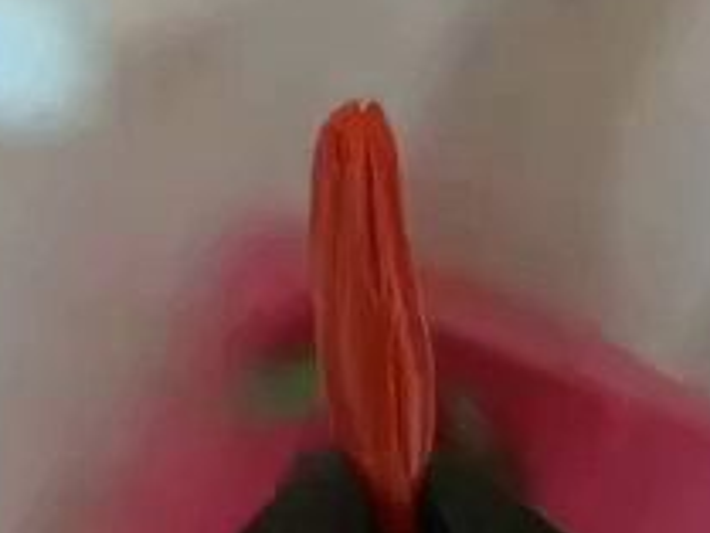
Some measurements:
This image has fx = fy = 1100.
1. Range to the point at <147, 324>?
~24.3 cm.
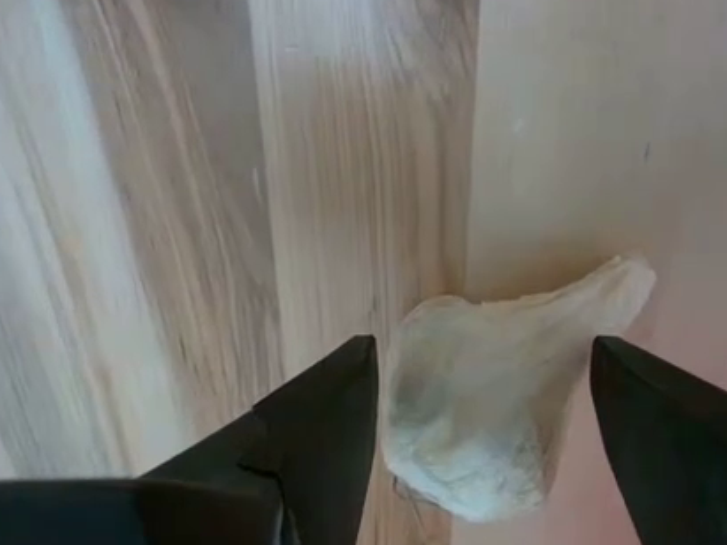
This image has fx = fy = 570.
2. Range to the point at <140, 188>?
~13.4 cm.
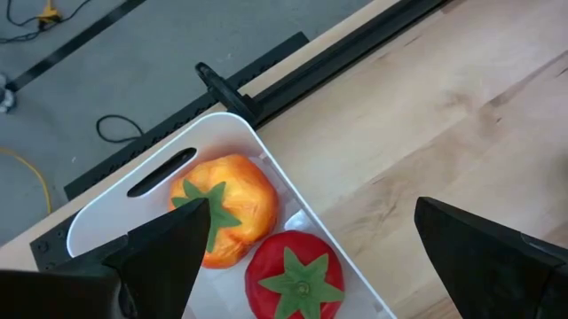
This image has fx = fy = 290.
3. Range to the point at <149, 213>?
~22.2 cm.
